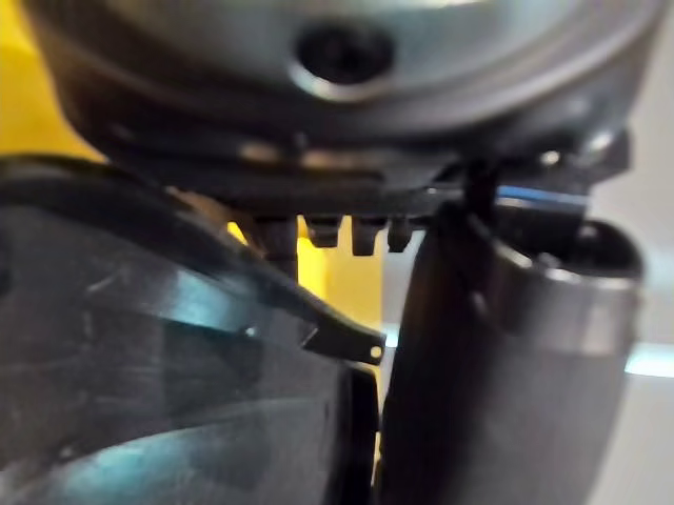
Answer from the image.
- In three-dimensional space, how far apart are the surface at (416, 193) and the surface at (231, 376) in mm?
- Somewhere around 68 mm.
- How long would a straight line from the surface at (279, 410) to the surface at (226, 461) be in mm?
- approx 21 mm
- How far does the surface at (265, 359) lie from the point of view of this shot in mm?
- Around 96 mm.
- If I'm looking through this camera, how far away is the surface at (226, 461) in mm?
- Close to 86 mm.
